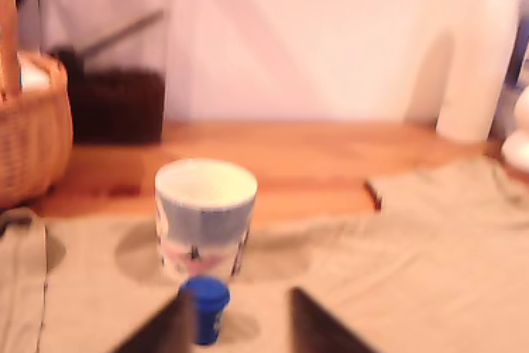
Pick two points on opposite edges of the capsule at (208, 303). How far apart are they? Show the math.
Real size ≈ 4.5 cm
Opposite edges: (201, 276), (218, 338)
Size in pixels = √((218 - 201)² + (338 - 276)²) = 64 px
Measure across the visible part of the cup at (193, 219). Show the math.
Real size ≈ 7.5 cm
Opposite edges: (155, 219), (251, 219)
Size in pixels = 251 - 155 = 96 px
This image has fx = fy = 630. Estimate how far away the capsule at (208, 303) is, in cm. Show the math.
Distance = focal length · real size / size in pixels = 630 · 4.5 / 64 = 44.3 cm
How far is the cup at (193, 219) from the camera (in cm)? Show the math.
Distance = focal length · real size / size in pixels = 630 · 7.5 / 96 = 49.2 cm
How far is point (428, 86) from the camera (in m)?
0.933
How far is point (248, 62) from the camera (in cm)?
85.7
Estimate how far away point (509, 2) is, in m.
0.809
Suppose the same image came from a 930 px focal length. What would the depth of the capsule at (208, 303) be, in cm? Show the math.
Distance = focal length · real size / size in pixels = 930 · 4.5 / 64 = 65.4 cm
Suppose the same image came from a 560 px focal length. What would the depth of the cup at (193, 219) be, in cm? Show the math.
Distance = focal length · real size / size in pixels = 560 · 7.5 / 96 = 43.8 cm
